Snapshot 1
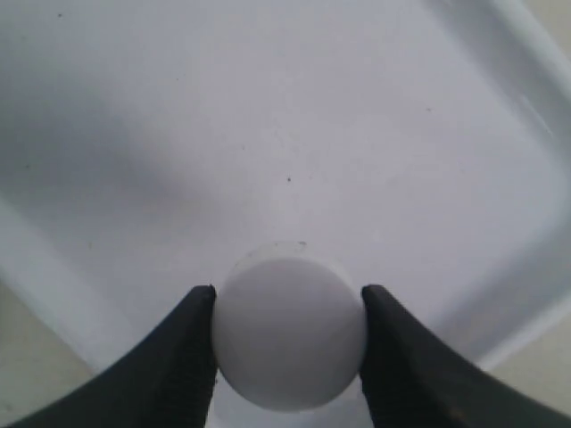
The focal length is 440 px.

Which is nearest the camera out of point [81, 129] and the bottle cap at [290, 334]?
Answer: Looks like the bottle cap at [290, 334].
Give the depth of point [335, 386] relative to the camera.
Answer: 7.2 centimeters or so.
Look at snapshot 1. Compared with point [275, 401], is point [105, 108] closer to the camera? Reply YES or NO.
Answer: NO
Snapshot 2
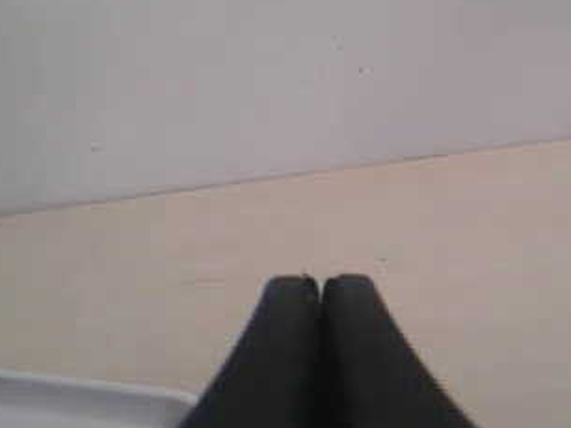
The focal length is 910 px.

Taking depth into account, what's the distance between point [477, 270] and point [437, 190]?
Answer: About 11.5 centimeters, straight-line.
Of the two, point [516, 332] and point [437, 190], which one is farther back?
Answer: I think point [437, 190].
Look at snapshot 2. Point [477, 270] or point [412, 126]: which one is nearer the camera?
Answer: Going with point [477, 270].
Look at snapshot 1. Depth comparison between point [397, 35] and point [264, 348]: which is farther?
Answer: Point [397, 35] is the more distant one.
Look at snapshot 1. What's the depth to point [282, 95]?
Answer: The camera is 16.3 centimeters from point [282, 95].
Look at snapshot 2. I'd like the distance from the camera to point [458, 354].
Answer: Around 49.6 centimeters.
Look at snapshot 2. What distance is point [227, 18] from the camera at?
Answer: It's roughly 65.4 centimeters from the lens.
